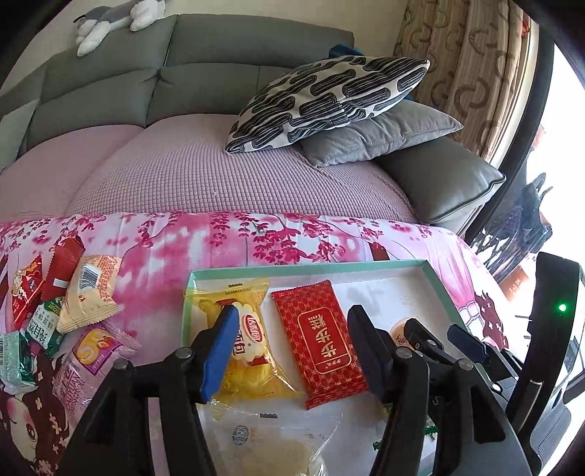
<question>dist the red snack packet at (x=322, y=339) to the yellow bread packet at (x=249, y=341), in mm? No need to be exact.</question>
<answer>75</answer>
<question>dist the spot at (x=300, y=185) to the patterned pillow at (x=329, y=99), in mm? No need to be exact.</question>
<answer>170</answer>
<question>dist the spot at (x=332, y=392) to the spot at (x=447, y=205), in mm? No need to be exact.</question>
<answer>451</answer>
<question>dist the spot at (x=312, y=376) to the spot at (x=354, y=137), in mm? No need to be exact.</question>
<answer>424</answer>
<question>dist the spot at (x=275, y=190) to the spot at (x=147, y=340), in mm? No need to be exact.</question>
<answer>280</answer>
<question>Tell me the distance from the camera to the red snack packet at (x=322, y=339). In mm, please. No need to be exact.</question>
<answer>185</answer>
